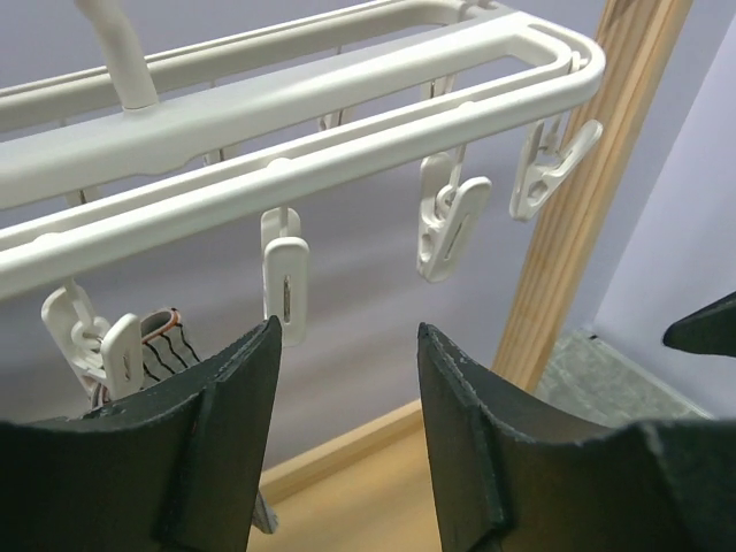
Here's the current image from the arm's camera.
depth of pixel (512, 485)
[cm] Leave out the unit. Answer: 5.5
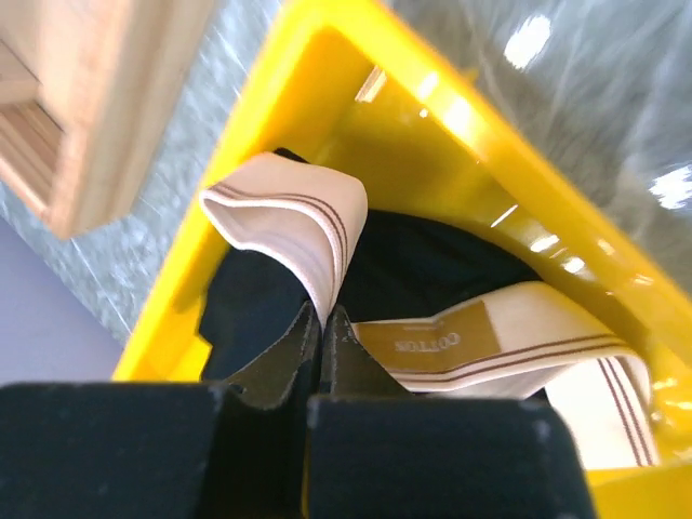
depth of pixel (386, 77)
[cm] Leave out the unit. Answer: 17.9
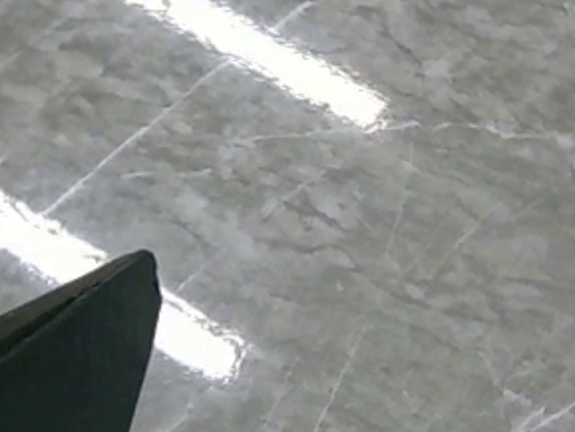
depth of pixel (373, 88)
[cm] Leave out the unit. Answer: 38.3
